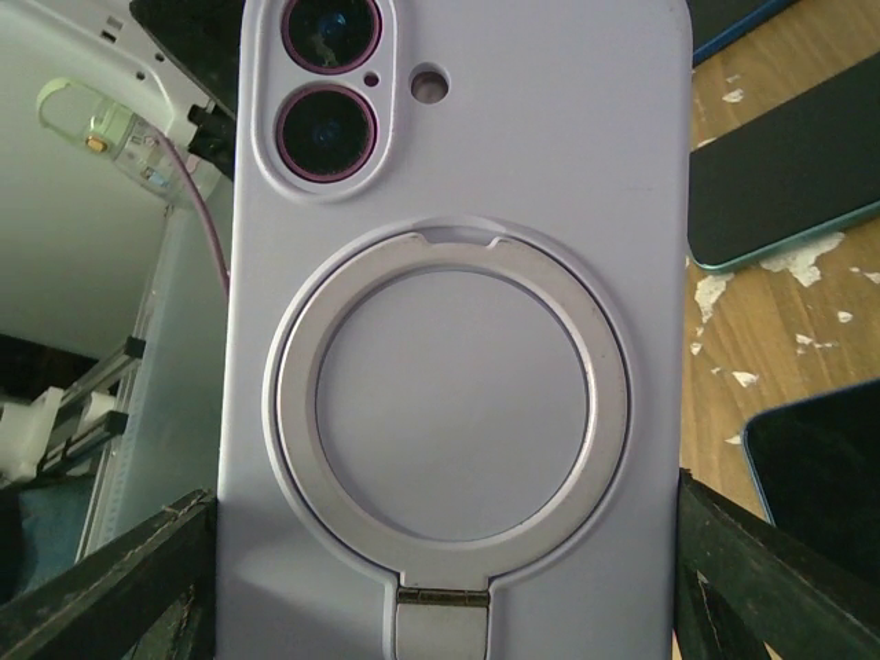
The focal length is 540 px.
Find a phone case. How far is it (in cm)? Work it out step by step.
Position in the image: (450, 443)
Endpoints: (229, 322), (680, 336)
Apparent span = √((680 − 229)² + (336 − 322)²) = 451 px
True span ≈ 7.2 cm
Distance = focal length × true span / apparent span = 540 × 7.2 / 451 = 8.6 cm
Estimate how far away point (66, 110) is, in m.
0.693
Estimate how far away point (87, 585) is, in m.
0.064
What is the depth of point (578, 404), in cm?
8.6
